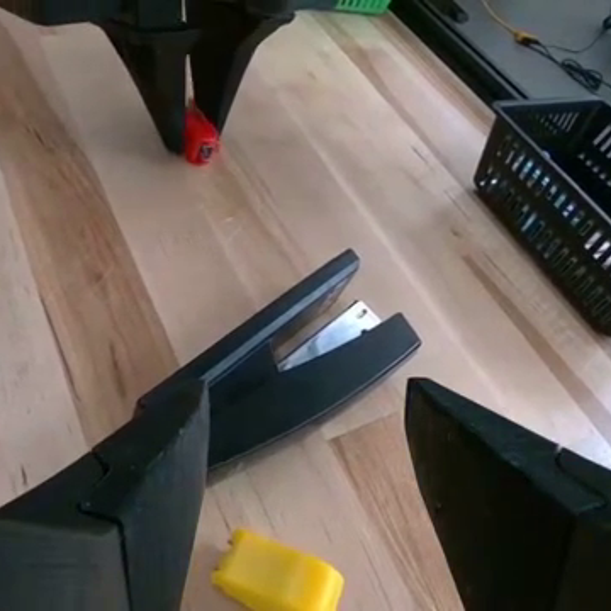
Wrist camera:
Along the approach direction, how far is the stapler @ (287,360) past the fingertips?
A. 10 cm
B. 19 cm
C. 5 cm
A
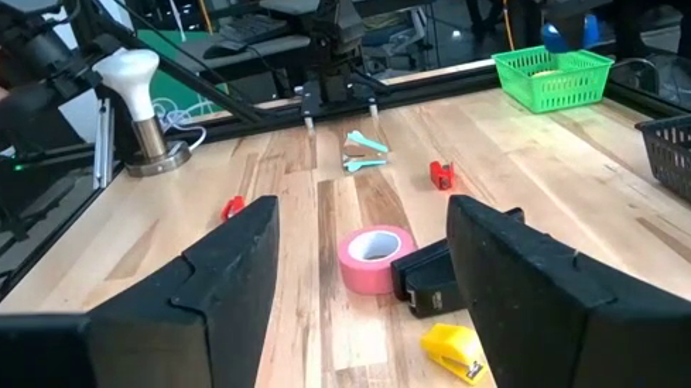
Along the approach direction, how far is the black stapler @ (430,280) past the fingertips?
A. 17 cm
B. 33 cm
A
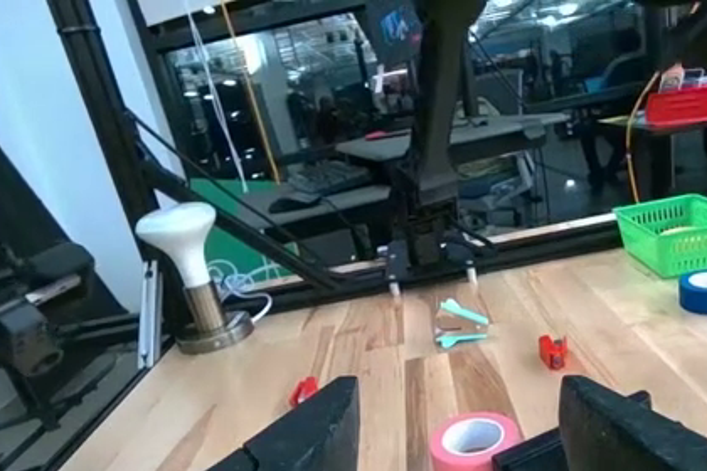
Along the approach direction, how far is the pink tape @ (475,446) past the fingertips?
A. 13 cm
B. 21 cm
B
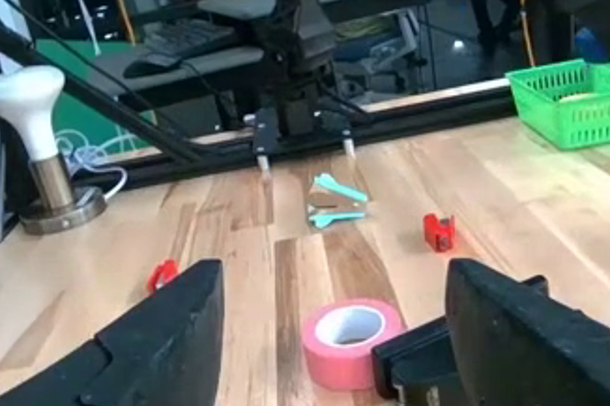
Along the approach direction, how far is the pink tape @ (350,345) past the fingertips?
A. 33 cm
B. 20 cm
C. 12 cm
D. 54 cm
B
